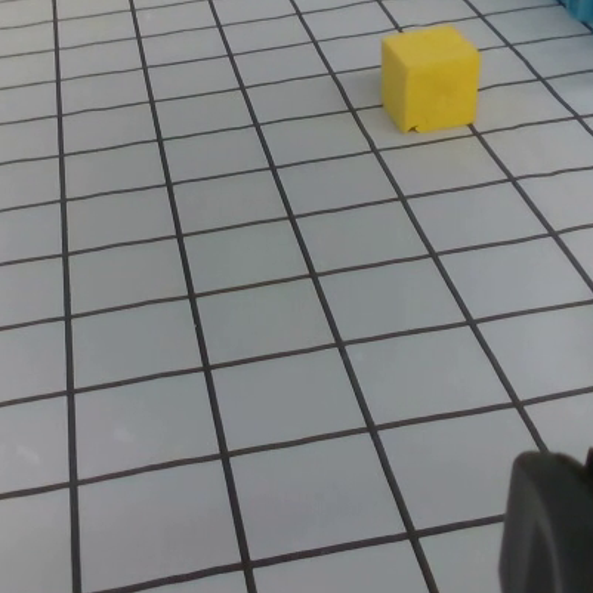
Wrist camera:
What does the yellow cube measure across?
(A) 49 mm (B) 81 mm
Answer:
(A) 49 mm
